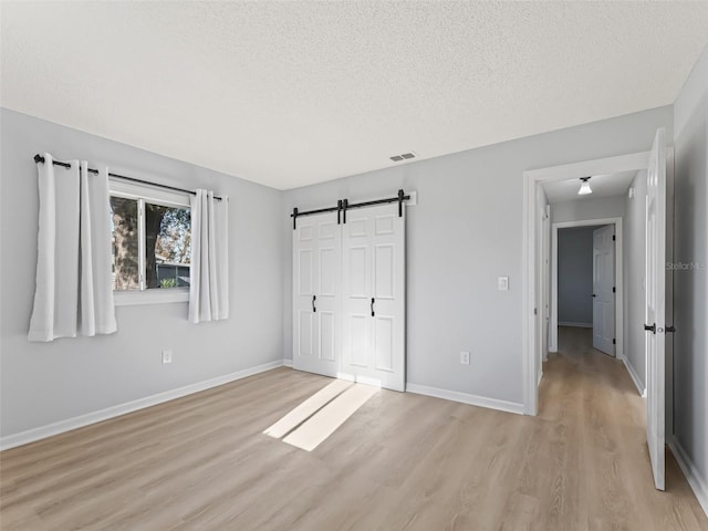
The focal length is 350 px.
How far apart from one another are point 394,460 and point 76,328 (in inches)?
108

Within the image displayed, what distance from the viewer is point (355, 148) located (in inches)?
136

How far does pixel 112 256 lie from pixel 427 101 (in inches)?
119

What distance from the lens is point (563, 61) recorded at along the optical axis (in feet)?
6.79

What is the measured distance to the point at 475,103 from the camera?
8.47 feet

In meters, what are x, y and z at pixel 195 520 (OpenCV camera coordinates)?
(-0.83, 1.33, 1.81)

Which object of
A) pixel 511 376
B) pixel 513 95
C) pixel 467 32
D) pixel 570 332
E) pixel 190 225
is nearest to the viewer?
pixel 467 32

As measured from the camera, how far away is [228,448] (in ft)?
8.46

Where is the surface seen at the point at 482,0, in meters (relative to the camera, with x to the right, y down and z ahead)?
(0.60, -1.23, 1.62)

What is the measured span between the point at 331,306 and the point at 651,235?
3.21m

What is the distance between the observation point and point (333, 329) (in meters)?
4.46

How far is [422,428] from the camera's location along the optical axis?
9.50ft

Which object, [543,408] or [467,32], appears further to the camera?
[543,408]

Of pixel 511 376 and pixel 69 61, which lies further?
pixel 511 376

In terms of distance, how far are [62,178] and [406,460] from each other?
3.43 meters

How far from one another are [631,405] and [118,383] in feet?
15.8

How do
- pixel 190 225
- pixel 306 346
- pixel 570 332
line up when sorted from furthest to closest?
pixel 570 332
pixel 306 346
pixel 190 225

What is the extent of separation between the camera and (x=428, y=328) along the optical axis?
12.2ft

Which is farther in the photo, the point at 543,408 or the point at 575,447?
the point at 543,408

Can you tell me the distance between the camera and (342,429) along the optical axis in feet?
9.48

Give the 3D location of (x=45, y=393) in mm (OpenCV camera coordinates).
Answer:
(-2448, 1015, 2773)

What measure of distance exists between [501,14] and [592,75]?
949mm

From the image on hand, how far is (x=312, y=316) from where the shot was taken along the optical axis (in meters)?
4.68
